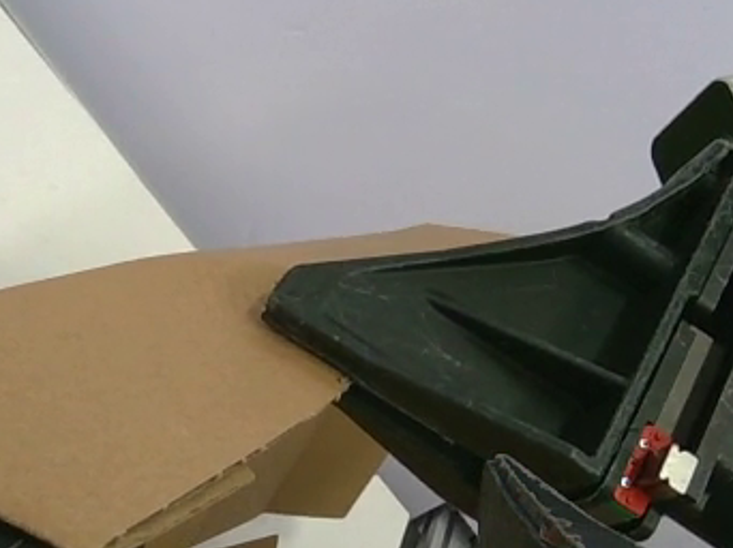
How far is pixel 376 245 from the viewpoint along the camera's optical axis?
26.4cm

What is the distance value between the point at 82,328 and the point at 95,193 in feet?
1.427

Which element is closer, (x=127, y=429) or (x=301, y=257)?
(x=127, y=429)

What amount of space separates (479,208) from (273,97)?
169 mm

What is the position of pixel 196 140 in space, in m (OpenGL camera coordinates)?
(-0.129, 0.100, -0.650)

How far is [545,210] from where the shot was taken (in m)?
0.608

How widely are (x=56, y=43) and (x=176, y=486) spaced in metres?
0.595

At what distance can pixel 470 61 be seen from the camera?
588mm

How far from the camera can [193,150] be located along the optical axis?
65.3 cm

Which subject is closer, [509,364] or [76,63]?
[509,364]

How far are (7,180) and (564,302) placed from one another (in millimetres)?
397

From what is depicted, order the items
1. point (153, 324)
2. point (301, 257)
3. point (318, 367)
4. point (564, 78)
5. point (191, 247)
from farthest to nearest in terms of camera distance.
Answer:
point (191, 247) → point (564, 78) → point (301, 257) → point (318, 367) → point (153, 324)

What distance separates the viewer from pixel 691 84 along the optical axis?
0.561m

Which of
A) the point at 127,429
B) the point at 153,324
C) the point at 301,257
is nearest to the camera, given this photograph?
the point at 127,429

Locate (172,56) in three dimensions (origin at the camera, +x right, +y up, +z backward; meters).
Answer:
(-0.142, 0.158, -0.633)

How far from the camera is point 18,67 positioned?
566mm

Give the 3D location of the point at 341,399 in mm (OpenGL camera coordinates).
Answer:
(-6, -31, -204)

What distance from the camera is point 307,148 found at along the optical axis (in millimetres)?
633

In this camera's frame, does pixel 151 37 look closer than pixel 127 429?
No

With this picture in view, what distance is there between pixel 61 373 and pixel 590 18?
1.650ft

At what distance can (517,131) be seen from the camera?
59.5 cm

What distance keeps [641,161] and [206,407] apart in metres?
0.496

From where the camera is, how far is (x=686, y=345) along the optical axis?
0.192 meters
